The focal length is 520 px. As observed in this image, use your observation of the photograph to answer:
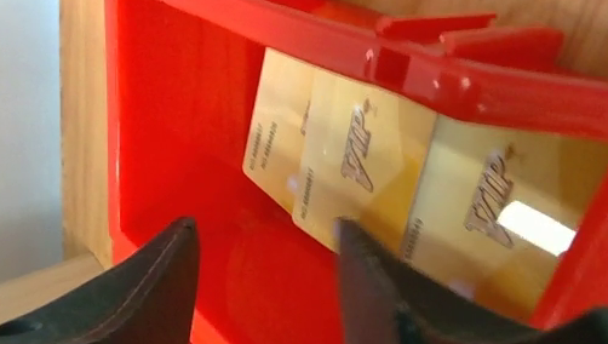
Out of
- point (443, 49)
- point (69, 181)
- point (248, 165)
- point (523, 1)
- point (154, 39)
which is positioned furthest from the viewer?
point (69, 181)

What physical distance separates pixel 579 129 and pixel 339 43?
0.049m

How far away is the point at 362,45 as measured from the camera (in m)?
0.107

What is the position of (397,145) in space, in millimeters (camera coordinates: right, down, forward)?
(33, -9, 185)

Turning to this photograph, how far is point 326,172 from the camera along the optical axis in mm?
211

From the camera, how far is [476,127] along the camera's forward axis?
16.5cm

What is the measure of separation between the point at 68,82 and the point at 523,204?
0.378 m

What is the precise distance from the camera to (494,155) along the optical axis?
16.4cm

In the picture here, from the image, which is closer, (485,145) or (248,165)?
(485,145)

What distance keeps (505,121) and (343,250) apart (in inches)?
2.01

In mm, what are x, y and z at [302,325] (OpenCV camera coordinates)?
(-1, 55, 187)

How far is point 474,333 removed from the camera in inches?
2.77

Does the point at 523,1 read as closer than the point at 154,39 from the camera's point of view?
Yes

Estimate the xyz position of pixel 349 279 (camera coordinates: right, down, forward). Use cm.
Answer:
(1.0, 2.4, 11.9)

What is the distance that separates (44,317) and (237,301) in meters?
0.121

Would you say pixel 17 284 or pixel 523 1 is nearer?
pixel 523 1

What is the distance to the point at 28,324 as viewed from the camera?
74mm

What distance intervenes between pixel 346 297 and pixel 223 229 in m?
0.121

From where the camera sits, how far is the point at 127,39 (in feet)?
0.598

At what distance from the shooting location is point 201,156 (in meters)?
0.232

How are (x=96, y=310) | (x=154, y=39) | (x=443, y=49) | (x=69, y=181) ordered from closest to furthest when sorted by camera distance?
(x=96, y=310) < (x=443, y=49) < (x=154, y=39) < (x=69, y=181)

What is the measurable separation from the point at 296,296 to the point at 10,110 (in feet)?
1.202

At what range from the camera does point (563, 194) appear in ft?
0.506
